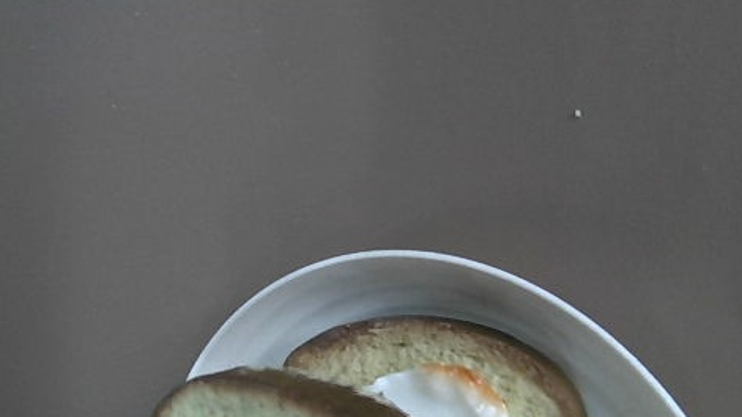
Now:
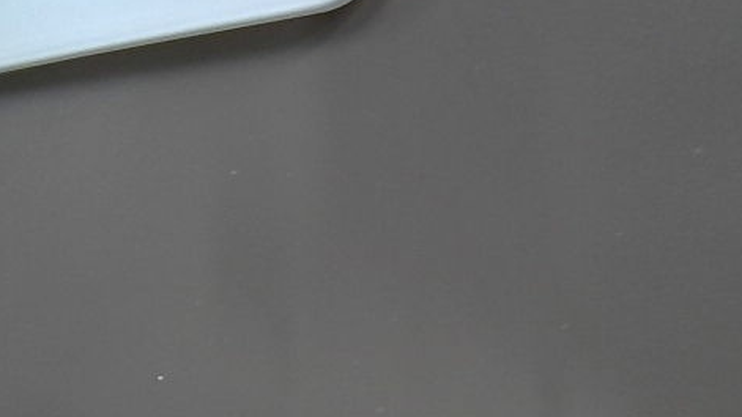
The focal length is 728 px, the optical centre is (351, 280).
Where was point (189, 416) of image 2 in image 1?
[627, 165]
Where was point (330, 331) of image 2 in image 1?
out of view
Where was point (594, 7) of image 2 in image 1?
out of view
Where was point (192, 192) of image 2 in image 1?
out of view
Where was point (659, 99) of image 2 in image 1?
out of view
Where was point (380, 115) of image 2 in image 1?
out of view
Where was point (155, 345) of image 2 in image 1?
[570, 61]
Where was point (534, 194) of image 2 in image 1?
out of view
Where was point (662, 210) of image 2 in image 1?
out of view
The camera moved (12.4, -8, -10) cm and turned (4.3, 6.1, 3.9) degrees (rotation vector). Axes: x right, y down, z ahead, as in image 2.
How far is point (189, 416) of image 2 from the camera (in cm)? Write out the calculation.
In image 1: (627, 165)
Lens distortion: small
Without the rotation = (627, 165) rotated by (-4.3, -6.1, -3.9) degrees = (533, 208)
Parallax in x = 533 − 189 = 344 px
Pixels from centre = 533 − 351 = 182 px
Depth = (focal length × move right − pixels from centre × move ahead) ÷ parallax = (728 × 12.4 − 182 × (-10)) ÷ 344 = (9027.2 − (-1820)) ÷ 344 = 10847.2 ÷ 344 = 31.5 cm
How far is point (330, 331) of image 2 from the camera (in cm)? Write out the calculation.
In image 1: out of view, so can't triangulate
Estimated depth ≈ 28.6 cm
